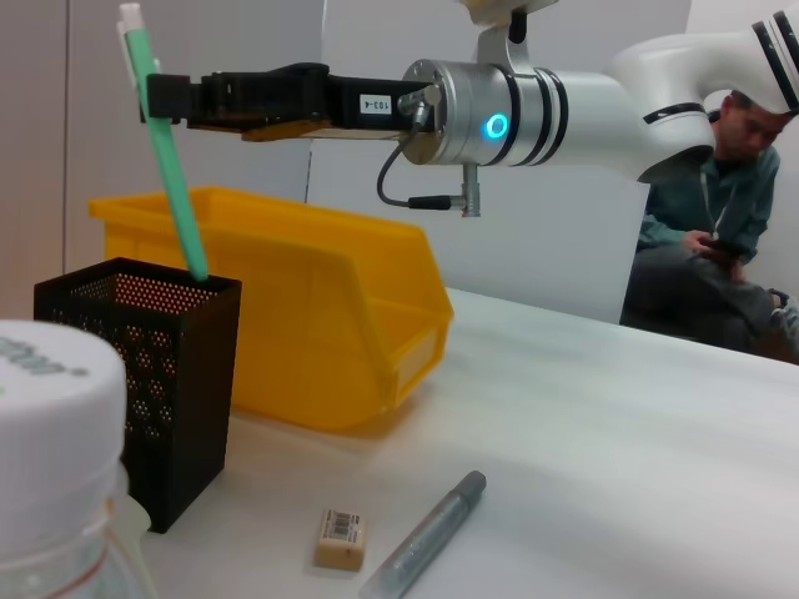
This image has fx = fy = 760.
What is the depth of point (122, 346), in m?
0.343
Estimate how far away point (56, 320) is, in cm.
34.6
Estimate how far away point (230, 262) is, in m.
0.471
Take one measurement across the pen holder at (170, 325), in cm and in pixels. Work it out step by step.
Real size ≈ 12.4 cm
Edges: (115, 259), (224, 460)
Size in pixels = sqrt((224 - 115)^2 + (460 - 259)^2) = 229 px
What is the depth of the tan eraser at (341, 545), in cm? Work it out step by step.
Real size ≈ 2.8 cm
Edges: (337, 568), (347, 513)
Size in pixels = sqrt((347 - 337)^2 + (568 - 513)^2) = 56 px
Depth = focal length * real size / size in pixels = 760 * 2.8 / 56 = 38.0 cm
